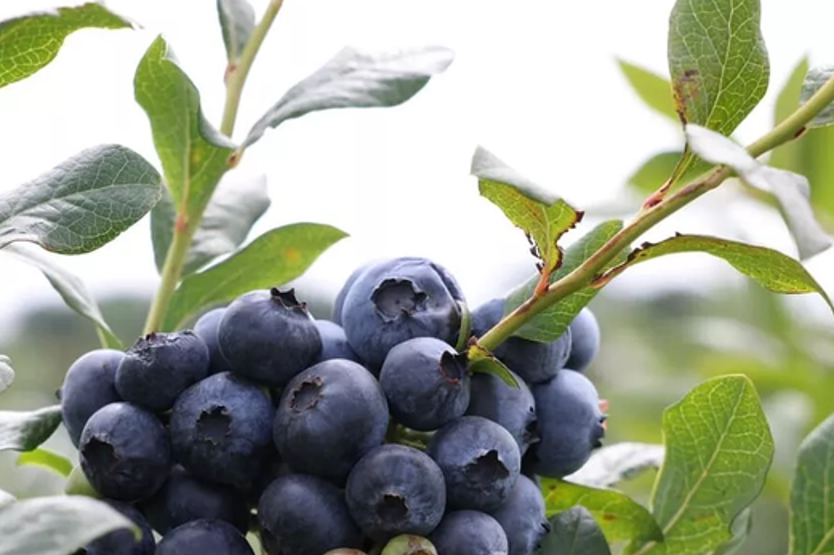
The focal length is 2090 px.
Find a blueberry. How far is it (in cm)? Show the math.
Pixel: (397, 307)
Edge pixels: (335, 319), (460, 291)
Size in the image = sqrt((460 - 335)^2 + (319 - 291)^2) = 128 px
True size: about 1.6 cm
Distance from the camera = focal length * true size / size in the image = 2090 * 1.6 / 128 = 26.1 cm
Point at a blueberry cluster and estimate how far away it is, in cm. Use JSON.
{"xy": [311, 485], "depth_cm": 25.8}
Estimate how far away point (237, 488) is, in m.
0.266
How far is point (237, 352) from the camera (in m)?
0.261
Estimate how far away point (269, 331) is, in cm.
26.0
